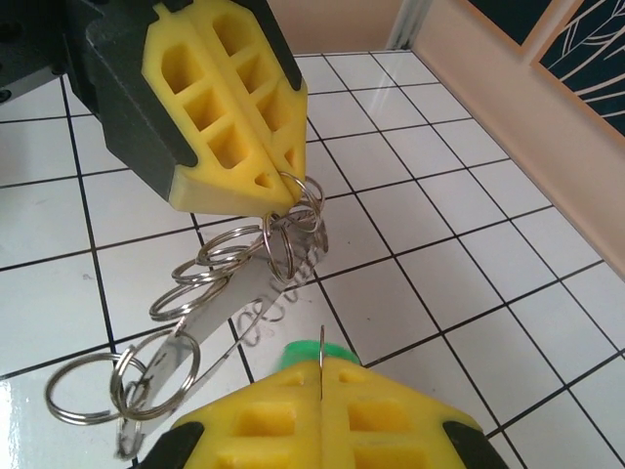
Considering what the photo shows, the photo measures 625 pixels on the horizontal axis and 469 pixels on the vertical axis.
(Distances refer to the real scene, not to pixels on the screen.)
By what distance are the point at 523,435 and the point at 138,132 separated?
41.4 cm

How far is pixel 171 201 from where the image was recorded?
12.6cm

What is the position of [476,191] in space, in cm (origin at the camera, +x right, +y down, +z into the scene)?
(23.4, -6.8, 55.0)

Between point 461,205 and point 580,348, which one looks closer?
point 580,348

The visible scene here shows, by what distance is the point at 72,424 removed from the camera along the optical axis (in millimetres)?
288

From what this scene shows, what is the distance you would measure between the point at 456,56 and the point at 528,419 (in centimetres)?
62.3

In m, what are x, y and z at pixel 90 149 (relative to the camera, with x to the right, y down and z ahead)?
(-0.255, -0.102, 0.440)

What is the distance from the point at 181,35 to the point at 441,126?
23.40 inches

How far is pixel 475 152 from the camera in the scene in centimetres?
60.4

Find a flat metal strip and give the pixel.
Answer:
(220, 313)

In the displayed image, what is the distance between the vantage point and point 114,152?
0.13 metres

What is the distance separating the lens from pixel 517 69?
2.024ft

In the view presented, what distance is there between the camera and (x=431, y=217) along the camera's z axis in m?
0.50

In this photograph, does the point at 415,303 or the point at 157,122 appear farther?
the point at 415,303

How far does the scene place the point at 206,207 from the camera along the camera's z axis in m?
0.12

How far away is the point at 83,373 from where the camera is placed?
1.014ft

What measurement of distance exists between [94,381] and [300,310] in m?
0.19

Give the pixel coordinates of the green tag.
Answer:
(314, 349)
